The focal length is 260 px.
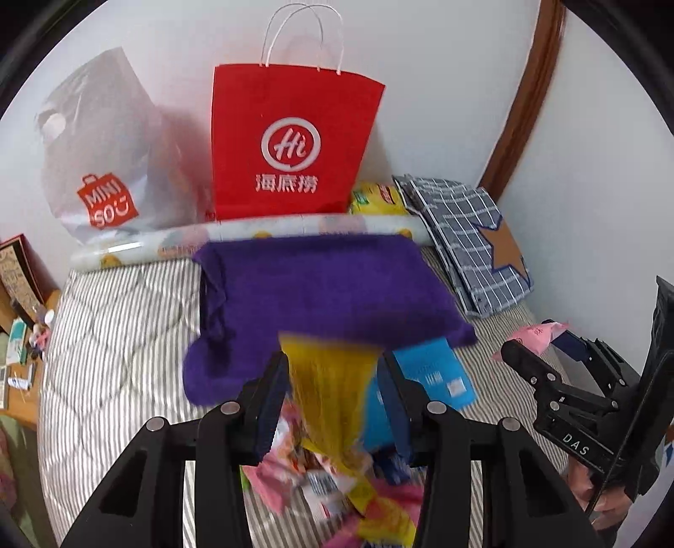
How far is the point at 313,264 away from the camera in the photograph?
0.388m

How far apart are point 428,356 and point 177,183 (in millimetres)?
404

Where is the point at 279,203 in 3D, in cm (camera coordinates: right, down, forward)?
(-8.6, -14.4, 39.4)

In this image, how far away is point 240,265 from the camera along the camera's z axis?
351 mm

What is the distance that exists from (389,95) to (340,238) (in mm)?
315

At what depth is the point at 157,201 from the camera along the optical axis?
11.29 inches

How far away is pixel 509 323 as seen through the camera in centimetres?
41.1

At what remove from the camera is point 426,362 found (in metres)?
0.252

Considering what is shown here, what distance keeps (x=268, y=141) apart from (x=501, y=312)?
501 millimetres

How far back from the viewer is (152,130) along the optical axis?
0.739ft

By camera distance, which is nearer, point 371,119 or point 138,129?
point 138,129

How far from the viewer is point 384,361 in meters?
0.104

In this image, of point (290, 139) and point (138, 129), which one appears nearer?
point (138, 129)

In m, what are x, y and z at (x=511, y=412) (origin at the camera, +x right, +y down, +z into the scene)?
(0.266, 0.177, 0.288)

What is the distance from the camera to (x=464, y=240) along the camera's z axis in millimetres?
460

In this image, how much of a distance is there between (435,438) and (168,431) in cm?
8.3

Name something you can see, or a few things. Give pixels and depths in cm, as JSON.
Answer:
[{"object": "blurred yellow foil snack packet", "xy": [333, 396], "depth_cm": 13.6}]

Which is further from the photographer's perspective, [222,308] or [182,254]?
[182,254]
